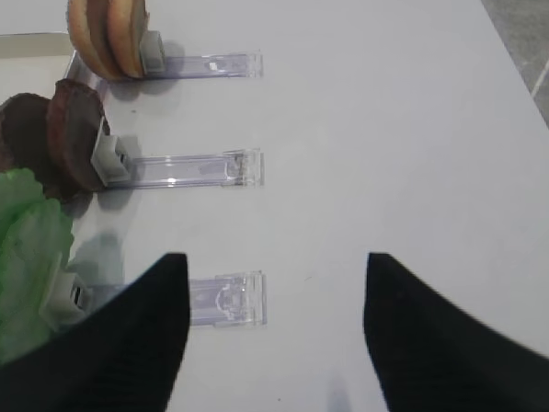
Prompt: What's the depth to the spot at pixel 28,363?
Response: About 0.070 m.

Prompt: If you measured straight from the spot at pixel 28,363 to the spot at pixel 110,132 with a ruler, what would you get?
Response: About 0.404 m.

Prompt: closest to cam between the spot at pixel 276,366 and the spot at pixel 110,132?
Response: The spot at pixel 276,366.

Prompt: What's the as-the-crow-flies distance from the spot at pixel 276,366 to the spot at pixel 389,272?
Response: About 0.233 m.

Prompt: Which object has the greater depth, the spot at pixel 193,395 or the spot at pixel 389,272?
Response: The spot at pixel 193,395.

